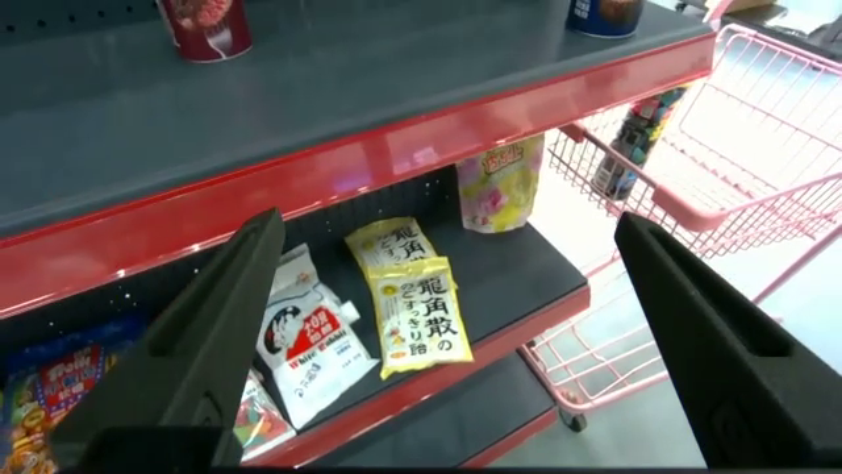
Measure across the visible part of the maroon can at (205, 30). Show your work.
Real size ~ 6.2 cm
Edge pixels: (170, 30), (247, 30)
Apparent size = 247 - 170 = 77 px
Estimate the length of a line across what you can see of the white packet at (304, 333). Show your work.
Real size ~ 12.0 cm
Edge pixels: (261, 357), (341, 314)
Apparent size = sqrt((341 - 261)**2 + (357 - 314)**2) = 91 px
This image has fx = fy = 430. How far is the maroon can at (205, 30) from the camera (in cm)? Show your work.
Depth = focal length * real size / apparent size = 430 * 6.2 / 77 = 34.6 cm
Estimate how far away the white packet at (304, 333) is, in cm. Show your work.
Depth = focal length * real size / apparent size = 430 * 12.0 / 91 = 56.7 cm
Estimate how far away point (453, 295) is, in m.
0.67
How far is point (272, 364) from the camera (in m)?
0.58
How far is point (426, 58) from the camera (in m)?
0.35
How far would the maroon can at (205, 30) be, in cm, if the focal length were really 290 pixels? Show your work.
Depth = focal length * real size / apparent size = 290 * 6.2 / 77 = 23.4 cm
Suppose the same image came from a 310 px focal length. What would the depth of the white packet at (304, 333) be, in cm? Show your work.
Depth = focal length * real size / apparent size = 310 * 12.0 / 91 = 40.9 cm
